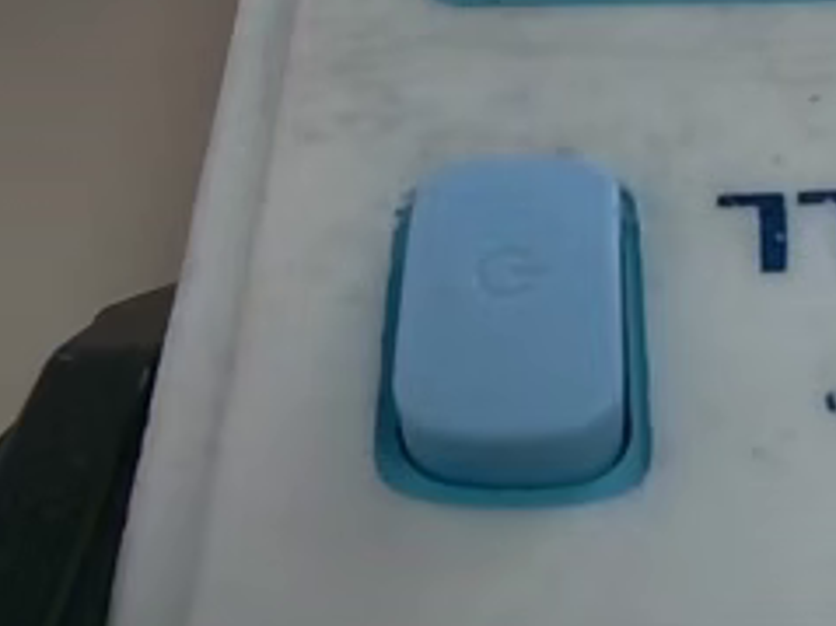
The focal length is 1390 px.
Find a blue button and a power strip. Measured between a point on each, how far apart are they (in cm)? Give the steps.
Blue button: at (508, 375), depth ≈ 6.3 cm
Power strip: at (725, 463), depth ≈ 6.3 cm
Difference across the image ≈ 1.1 cm
Depth difference = 6.3 − 6.3 = 0.0 cm
Straight-line distance = √(difference across the image² + depth difference²) = √(1.1² + 0.0²) = 1.1 cm
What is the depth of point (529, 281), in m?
0.067
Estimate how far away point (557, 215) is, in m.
0.070
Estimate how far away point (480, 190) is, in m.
0.071
